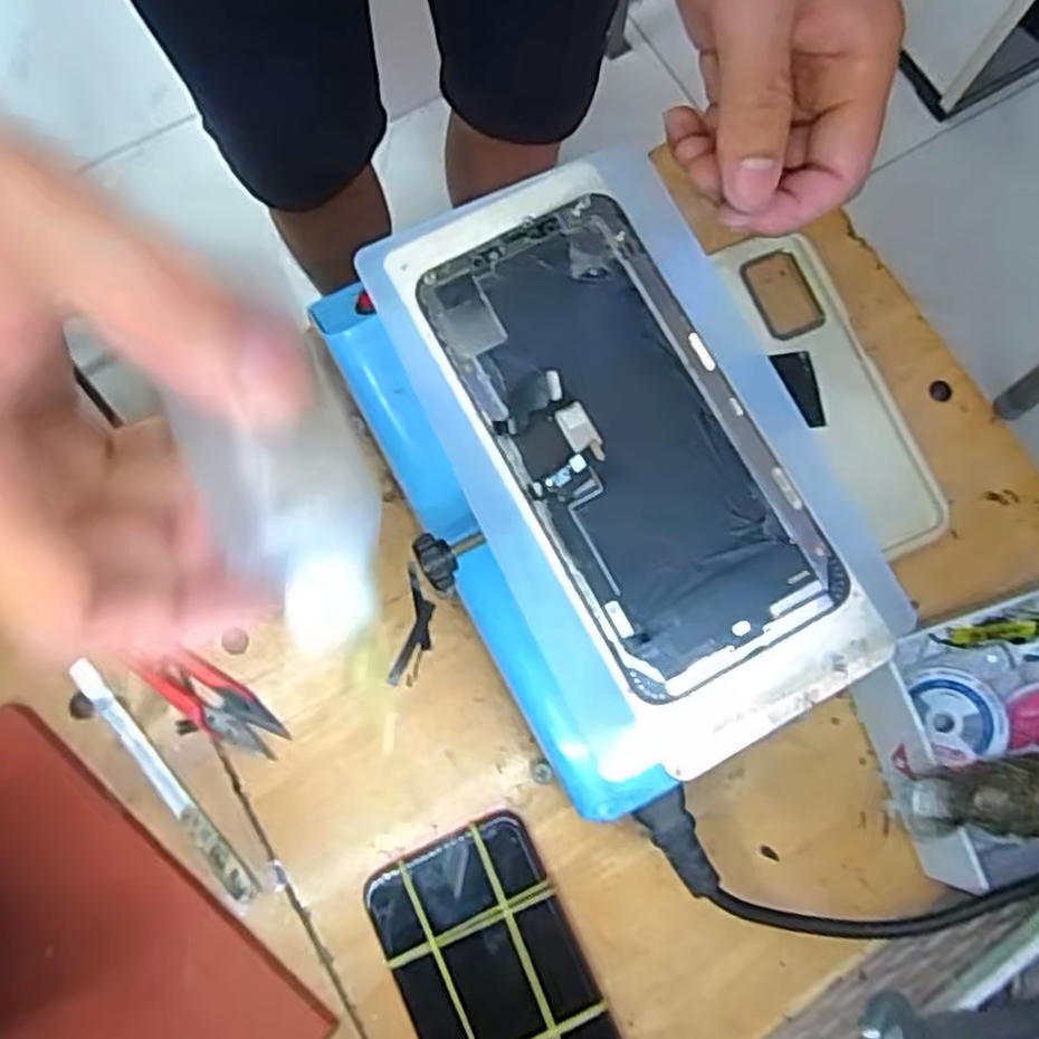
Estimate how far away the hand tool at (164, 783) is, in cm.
36.5
